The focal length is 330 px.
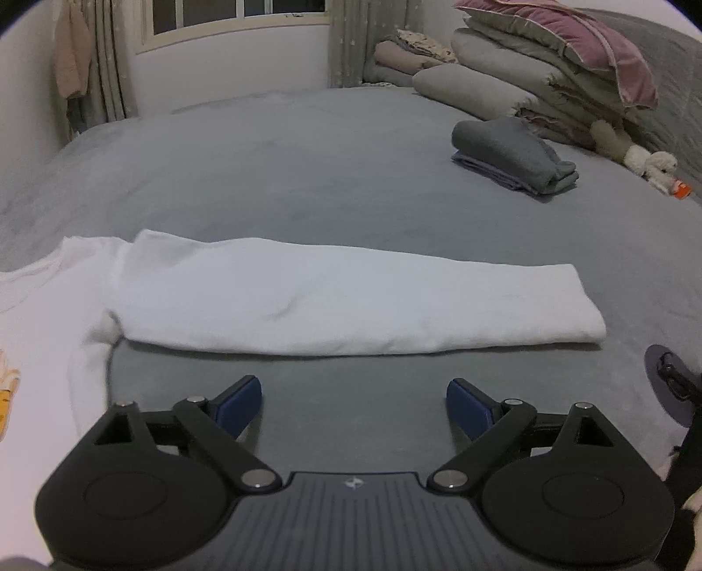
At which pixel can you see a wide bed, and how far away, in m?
(351, 184), 0.359 m

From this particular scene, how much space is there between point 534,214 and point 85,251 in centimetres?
49.9

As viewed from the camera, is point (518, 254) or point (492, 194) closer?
point (518, 254)

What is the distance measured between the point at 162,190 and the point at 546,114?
933 mm

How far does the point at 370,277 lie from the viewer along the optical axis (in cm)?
22.6

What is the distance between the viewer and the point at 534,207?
35.3cm

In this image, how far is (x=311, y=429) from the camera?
147 millimetres

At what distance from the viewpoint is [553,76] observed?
1.884 ft

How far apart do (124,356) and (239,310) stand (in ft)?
0.281

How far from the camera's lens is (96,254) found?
242 mm

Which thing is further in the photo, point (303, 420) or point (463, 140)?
point (463, 140)

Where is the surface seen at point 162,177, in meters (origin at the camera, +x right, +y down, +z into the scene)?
(-0.289, -0.194, 0.404)

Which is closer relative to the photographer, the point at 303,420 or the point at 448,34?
the point at 303,420

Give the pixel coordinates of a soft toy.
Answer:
[649, 164]

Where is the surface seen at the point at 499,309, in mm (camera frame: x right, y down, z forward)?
(99, 3, 206)

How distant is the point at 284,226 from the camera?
287 mm

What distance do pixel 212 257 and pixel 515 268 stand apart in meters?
0.244

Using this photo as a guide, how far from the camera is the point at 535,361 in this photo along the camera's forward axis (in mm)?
179

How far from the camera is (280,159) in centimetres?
42.7
